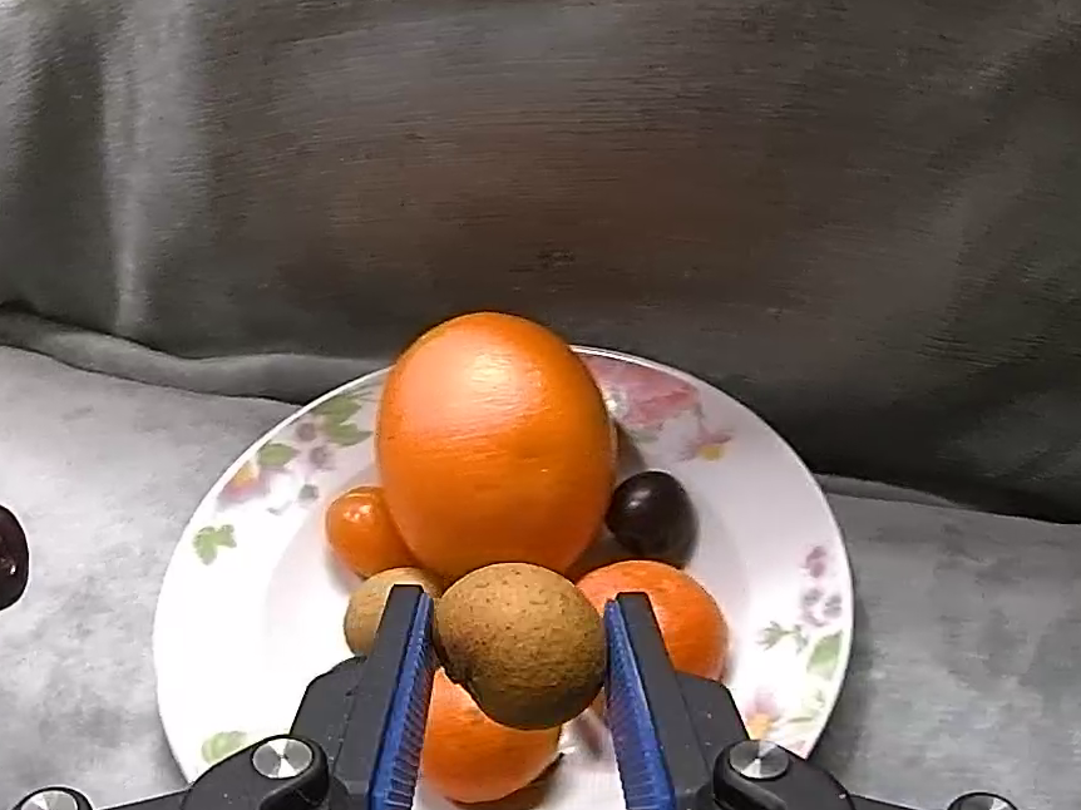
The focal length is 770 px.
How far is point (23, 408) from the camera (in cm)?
31.5
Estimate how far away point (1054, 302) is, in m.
0.171
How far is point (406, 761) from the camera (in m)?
0.089
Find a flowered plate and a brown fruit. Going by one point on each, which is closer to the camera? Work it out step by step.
Flowered plate: pixel (250, 612), depth ~ 20.2 cm
Brown fruit: pixel (514, 630), depth ~ 10.8 cm
Depths: 10.8 < 20.2
Closer to the camera: brown fruit
